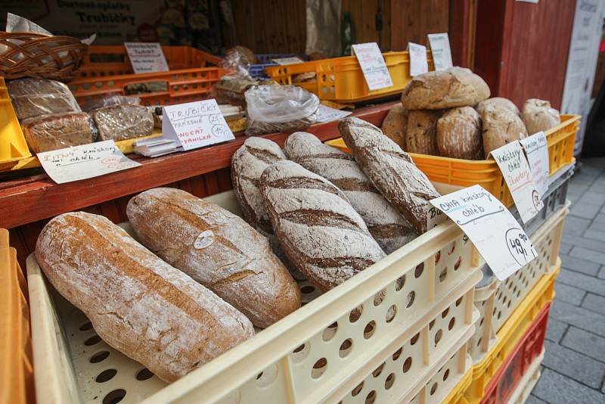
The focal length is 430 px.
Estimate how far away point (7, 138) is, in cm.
69.2
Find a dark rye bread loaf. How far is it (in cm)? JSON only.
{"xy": [316, 225], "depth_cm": 68.3}
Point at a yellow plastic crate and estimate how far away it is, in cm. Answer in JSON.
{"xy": [346, 77], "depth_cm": 117.8}
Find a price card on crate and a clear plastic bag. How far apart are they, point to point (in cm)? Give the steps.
Price card on crate: at (488, 228), depth ≈ 65.0 cm
Clear plastic bag: at (280, 109), depth ≈ 97.6 cm
Difference across the image ≈ 41.8 cm
Depth difference = 97.6 - 65.0 = 32.6 cm
Distance = √(difference across the image² + depth difference²) = √(41.8² + 32.6²) = 53.0 cm
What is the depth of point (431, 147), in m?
1.00
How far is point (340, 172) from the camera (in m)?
0.84
